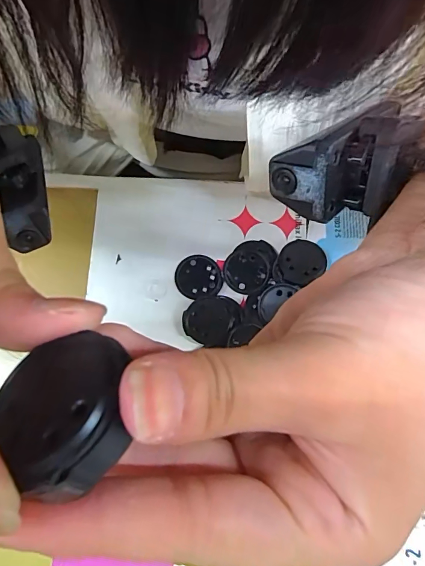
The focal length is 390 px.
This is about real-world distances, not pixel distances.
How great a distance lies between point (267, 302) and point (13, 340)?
0.184m

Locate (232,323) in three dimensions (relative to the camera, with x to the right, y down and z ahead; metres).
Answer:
(0.012, 0.025, 0.243)

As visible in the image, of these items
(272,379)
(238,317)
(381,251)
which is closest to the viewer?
(272,379)

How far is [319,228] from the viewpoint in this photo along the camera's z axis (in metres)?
0.262

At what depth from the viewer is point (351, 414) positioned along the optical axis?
0.251 feet

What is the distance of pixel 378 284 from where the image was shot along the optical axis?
0.090m

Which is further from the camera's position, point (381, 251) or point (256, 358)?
point (381, 251)

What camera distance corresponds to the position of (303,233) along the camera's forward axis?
0.263m

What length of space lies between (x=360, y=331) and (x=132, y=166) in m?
0.273

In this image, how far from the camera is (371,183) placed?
0.151m

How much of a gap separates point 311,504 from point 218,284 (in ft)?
0.578

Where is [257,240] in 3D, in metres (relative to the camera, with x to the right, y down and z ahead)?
(0.030, -0.029, 0.261)

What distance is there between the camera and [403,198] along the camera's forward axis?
5.93 inches

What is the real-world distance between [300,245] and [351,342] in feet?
0.585

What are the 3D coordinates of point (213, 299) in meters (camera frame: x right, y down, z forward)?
(0.001, 0.010, 0.249)

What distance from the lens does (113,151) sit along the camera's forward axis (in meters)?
0.297

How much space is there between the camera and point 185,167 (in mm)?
308

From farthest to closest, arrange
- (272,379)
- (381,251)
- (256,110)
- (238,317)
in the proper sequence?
(238,317)
(256,110)
(381,251)
(272,379)

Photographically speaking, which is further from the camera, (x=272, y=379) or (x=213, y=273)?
(x=213, y=273)

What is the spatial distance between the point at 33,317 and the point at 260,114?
15.3cm

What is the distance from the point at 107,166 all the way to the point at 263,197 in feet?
0.425

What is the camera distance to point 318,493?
8.4 cm

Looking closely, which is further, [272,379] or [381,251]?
[381,251]
